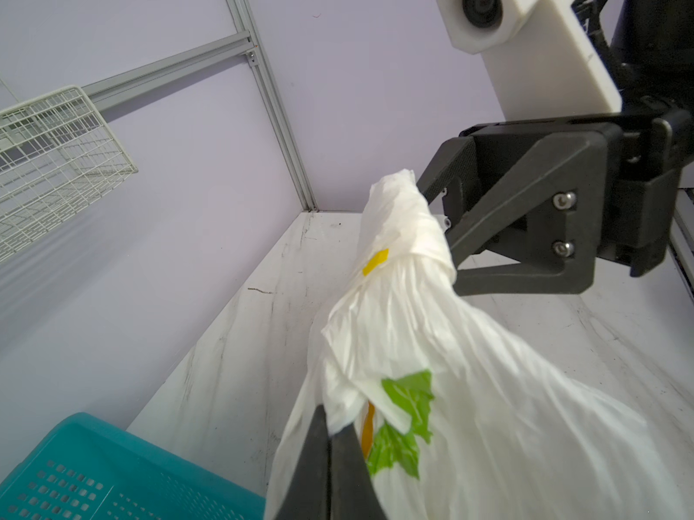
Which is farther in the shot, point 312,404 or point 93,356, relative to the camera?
point 93,356

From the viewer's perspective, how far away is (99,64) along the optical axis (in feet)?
1.278

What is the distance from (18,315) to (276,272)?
391mm

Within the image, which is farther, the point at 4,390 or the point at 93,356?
the point at 93,356

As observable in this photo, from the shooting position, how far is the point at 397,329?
0.250 ft

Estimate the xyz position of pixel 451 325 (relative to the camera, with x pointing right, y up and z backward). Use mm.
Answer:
(25, -15, -72)

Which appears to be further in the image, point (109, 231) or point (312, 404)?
point (109, 231)

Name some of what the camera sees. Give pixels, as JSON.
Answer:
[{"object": "knot", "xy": [407, 225]}]

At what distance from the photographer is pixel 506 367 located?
66 mm

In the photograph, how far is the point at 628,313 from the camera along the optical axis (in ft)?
1.309

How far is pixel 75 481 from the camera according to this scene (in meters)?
0.351

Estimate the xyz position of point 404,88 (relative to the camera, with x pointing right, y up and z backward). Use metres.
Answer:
(0.111, 0.316, -0.576)

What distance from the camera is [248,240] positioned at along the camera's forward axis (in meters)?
0.672

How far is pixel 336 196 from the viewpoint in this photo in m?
0.806

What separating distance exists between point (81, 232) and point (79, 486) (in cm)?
30.8

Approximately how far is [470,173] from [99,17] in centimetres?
54.0

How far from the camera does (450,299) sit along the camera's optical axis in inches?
2.88

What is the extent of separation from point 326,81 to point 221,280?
1.500 ft
